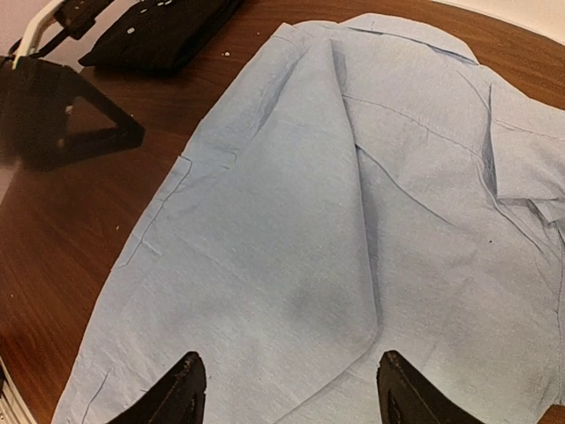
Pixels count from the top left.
Q1. Between pixel (130, 68) and pixel (540, 178), which is nearer the lens?
A. pixel (540, 178) B. pixel (130, 68)
A1. A

Q2. Who's farther from the camera here, pixel (457, 256) or pixel (175, 106)?
A. pixel (457, 256) B. pixel (175, 106)
A2. B

Q3. Range to pixel (176, 119)?
A. 30.6 centimetres B. 14.9 centimetres C. 7.3 centimetres
A3. A

Q4. is pixel (257, 400) further away than 10 centimetres from cam
A. Yes B. No
A4. A

Q5. If I drew a straight line from pixel (351, 29) to pixel (176, 119), how long would it be?
A. 11.8 centimetres B. 6.5 centimetres C. 21.4 centimetres
A5. C

